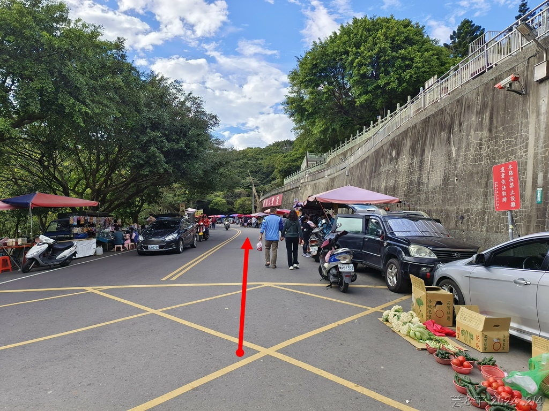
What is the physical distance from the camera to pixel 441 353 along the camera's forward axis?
157 inches

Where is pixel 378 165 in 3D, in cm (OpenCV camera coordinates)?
(707, -276, 2294)

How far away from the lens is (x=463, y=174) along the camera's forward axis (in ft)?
43.1

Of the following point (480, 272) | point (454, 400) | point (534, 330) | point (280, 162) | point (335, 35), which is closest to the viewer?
point (454, 400)

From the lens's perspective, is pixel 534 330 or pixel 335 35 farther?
pixel 335 35

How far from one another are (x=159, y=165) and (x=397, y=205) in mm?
13553

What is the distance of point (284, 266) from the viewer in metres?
11.1

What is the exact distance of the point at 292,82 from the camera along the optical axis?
131ft

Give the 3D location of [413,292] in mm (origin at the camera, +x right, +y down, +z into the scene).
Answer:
(2327, 1463, 5652)

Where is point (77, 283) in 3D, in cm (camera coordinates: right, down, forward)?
(-515, 204, 880)

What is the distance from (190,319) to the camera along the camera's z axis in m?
5.45

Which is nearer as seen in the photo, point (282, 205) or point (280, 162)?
point (282, 205)

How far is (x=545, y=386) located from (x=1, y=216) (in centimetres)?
2996

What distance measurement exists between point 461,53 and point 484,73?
103ft

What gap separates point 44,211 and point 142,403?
2171 cm

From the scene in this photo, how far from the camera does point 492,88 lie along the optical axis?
39.3ft

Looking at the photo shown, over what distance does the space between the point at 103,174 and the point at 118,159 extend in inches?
182

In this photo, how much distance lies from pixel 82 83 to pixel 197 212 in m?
25.7

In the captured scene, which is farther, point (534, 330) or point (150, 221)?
point (150, 221)

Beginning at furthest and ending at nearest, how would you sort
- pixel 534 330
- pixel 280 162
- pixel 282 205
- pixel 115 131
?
1. pixel 280 162
2. pixel 282 205
3. pixel 115 131
4. pixel 534 330

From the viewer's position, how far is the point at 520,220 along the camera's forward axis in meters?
10.1

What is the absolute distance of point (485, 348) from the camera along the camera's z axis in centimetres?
422

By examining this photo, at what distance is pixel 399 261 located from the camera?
738cm
